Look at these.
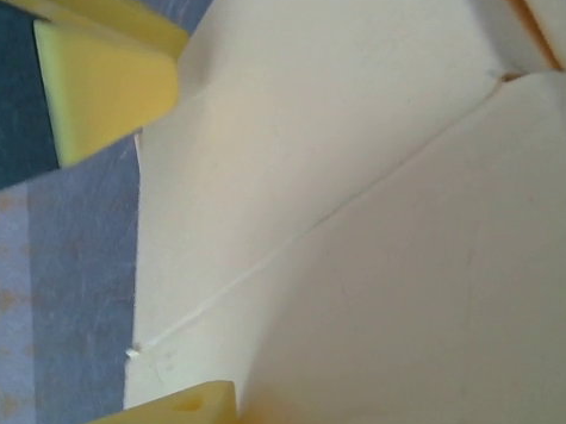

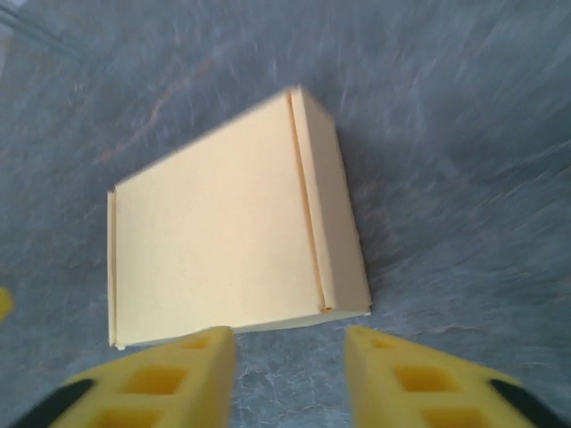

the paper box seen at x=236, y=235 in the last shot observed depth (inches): 6.6
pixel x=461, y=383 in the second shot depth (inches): 2.5
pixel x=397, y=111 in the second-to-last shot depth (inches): 3.1
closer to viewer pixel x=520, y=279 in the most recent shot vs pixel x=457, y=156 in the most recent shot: pixel x=520, y=279 in the most recent shot
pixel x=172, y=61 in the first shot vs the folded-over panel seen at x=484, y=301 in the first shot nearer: folded-over panel seen at x=484, y=301 in the first shot
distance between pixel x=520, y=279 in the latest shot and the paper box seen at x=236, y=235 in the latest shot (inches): 4.8
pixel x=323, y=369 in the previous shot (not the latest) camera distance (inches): 3.1
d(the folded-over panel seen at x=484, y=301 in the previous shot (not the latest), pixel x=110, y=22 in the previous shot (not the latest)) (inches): 6.6
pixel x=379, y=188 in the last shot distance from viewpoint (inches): 7.0
